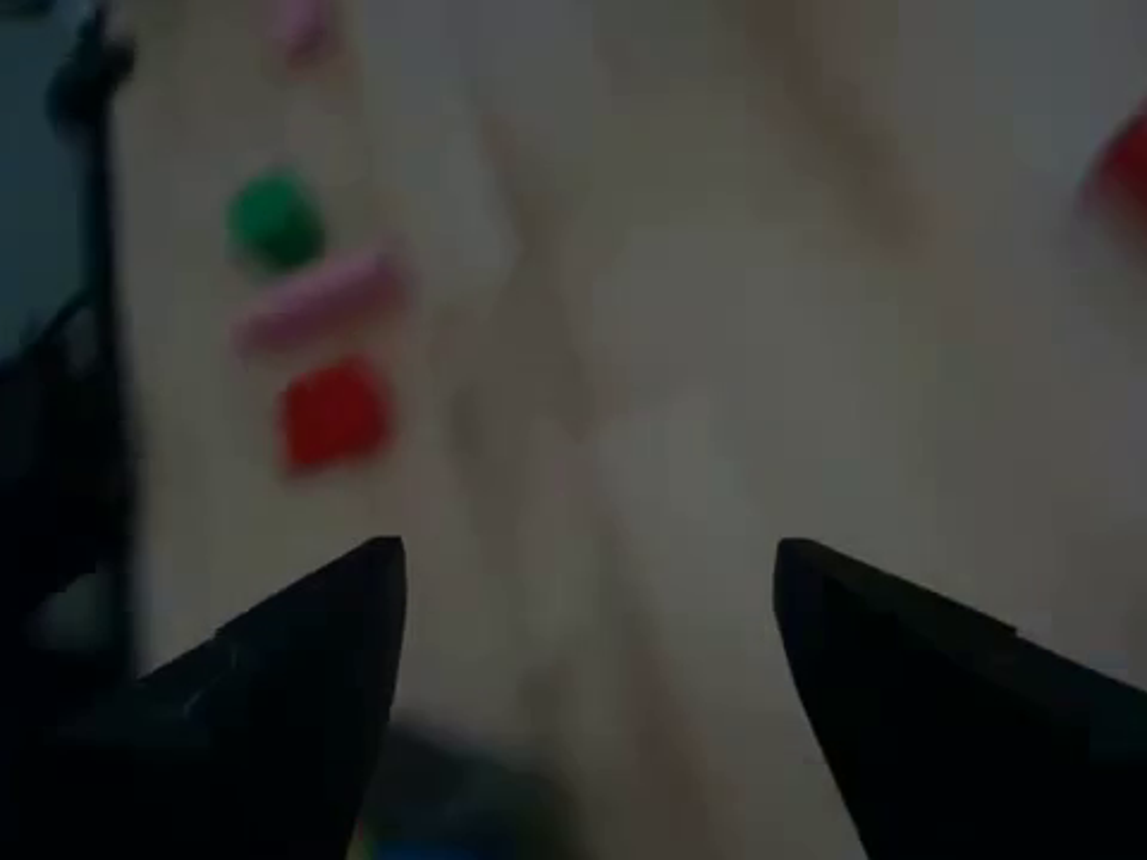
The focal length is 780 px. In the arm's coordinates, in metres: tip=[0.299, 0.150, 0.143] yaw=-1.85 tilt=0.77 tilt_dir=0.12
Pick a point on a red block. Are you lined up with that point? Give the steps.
Red block: pixel (338, 395)
Going straight down, the gripper lands at: (727, 642)
Gap right in the picture ≈ -0.140 m
Gap up in the picture ≈ 0.096 m
Picture right, in the arm's axes = (cos(yaw), sin(yaw)) = (cos(-1.85), sin(-1.85)) = (-0.276, -0.961)
Picture up, in the arm's axes = (-sin(yaw), cos(yaw)) = (0.961, -0.276)
Move = gap right * picture right + gap up * picture up = -0.140 * (-0.276, -0.961) + 0.096 * (0.961, -0.276) = (0.131, 0.108) m
Target = tip + move = (0.299, 0.150) + (0.131, 0.108) = (0.430, 0.258) m
Distance to move = sqrt(0.131^2 + 0.108^2) = 0.170 m
Lined up (within 0.02 m)? 0.170 >= 0.02, so no
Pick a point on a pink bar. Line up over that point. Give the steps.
Pink bar: pixel (350, 287)
Going straight down, the gripper lands at: (727, 642)
Gap right in the picture ≈ -0.139 m
Gap up in the picture ≈ 0.144 m
Picture right, in the arm's axes = (cos(yaw), sin(yaw)) = (cos(-1.85), sin(-1.85)) = (-0.276, -0.961)
Picture up, in the arm's axes = (-sin(yaw), cos(yaw)) = (0.961, -0.276)
Move = gap right * picture right + gap up * picture up = -0.139 * (-0.276, -0.961) + 0.144 * (0.961, -0.276) = (0.177, 0.094) m
Target = tip + move = (0.299, 0.150) + (0.177, 0.094) = (0.476, 0.244) m
Distance to move = sqrt(0.177^2 + 0.094^2) = 0.200 m
Lined up before the move (within 0.02 m)? 0.200 >= 0.02, so no
